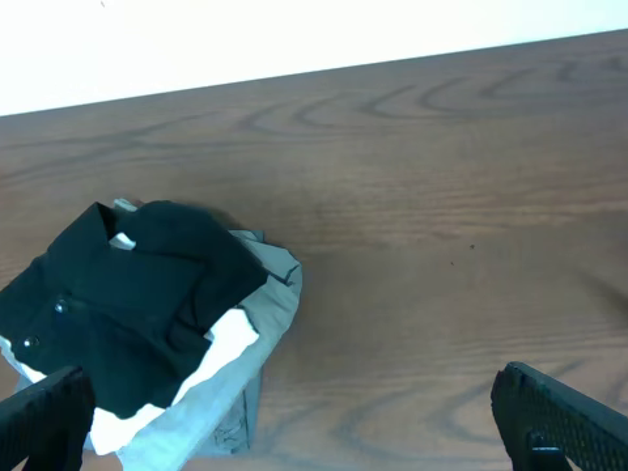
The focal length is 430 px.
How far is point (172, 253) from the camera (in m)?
0.441
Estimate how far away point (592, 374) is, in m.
0.484
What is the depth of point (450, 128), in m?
0.659
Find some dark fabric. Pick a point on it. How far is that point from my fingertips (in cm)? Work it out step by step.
Where the fingertips would meet: pixel (290, 386), depth ≈ 9.5 cm
Dark fabric: pixel (110, 309), depth ≈ 40.1 cm
Ahead = object depth - fingertip depth = 40.1 - 9.5 = 30.6 cm
Right of the fingertips ≈ -17.3 cm
Down from the fingertips ≈ 3.6 cm
Straight-line distance = √(ahead² + right² + down²) = √(30.6² + (-17.3)² + 3.6²) = 35.3 cm
